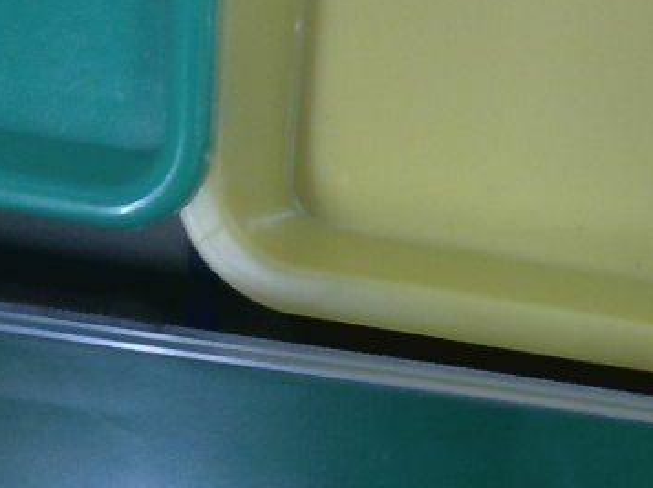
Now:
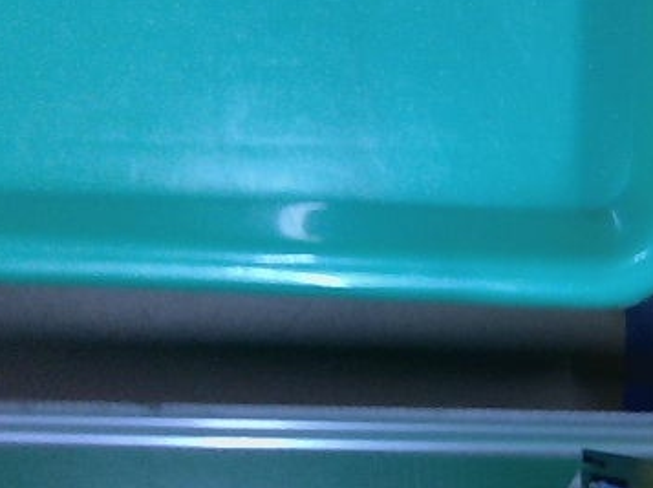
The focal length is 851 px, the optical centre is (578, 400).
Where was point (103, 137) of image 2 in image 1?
out of view
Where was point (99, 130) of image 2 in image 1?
out of view
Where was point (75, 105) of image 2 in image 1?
out of view
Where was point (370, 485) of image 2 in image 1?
out of view
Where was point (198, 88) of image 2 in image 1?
out of view
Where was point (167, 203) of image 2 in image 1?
out of view
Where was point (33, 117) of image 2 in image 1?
out of view
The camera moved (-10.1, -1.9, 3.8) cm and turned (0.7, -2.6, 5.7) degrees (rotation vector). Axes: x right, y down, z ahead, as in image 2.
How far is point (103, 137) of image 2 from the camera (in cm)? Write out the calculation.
In image 1: out of view, so can't triangulate
Depth by eye ≈ 22.5 cm
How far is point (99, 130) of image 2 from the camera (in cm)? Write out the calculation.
In image 1: out of view, so can't triangulate
Depth by eye ≈ 22.4 cm
